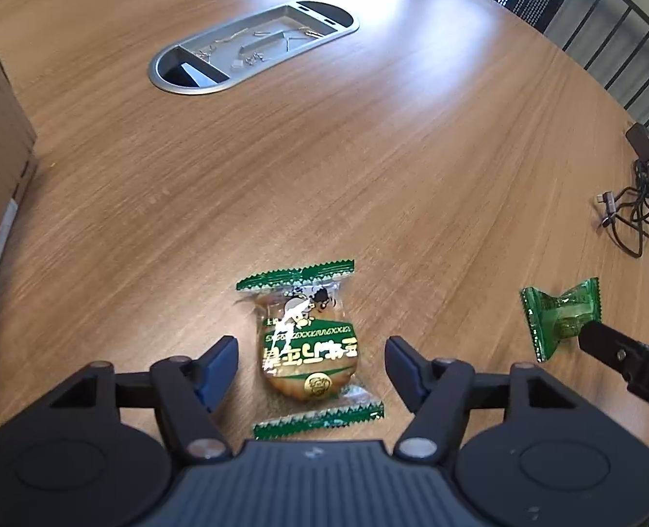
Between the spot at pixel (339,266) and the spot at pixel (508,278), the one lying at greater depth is the spot at pixel (508,278).
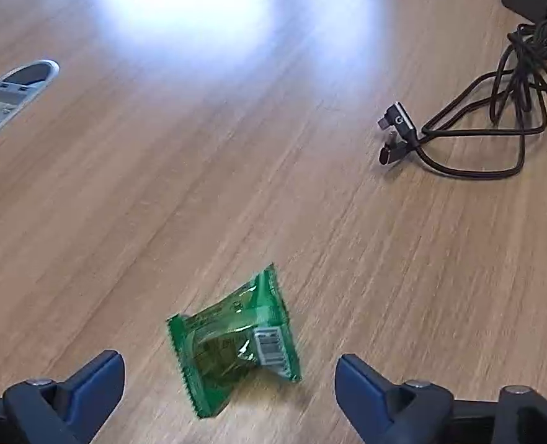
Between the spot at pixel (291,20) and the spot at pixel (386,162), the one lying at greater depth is the spot at pixel (291,20).
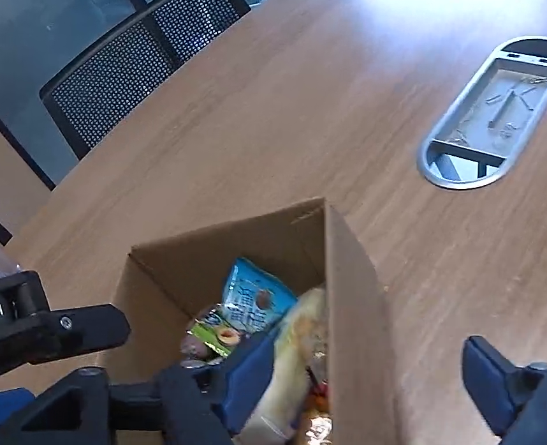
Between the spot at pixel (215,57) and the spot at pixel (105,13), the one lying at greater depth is the spot at pixel (105,13).
